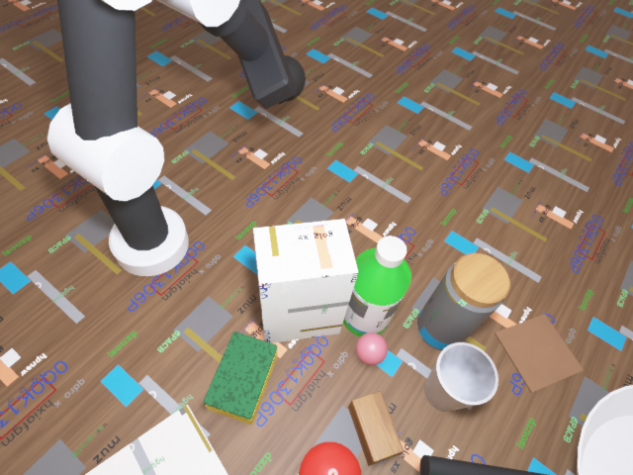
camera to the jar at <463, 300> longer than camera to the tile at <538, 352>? no
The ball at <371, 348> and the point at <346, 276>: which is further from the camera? ball at <371, 348>
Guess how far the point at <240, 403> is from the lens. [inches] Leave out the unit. 18.5
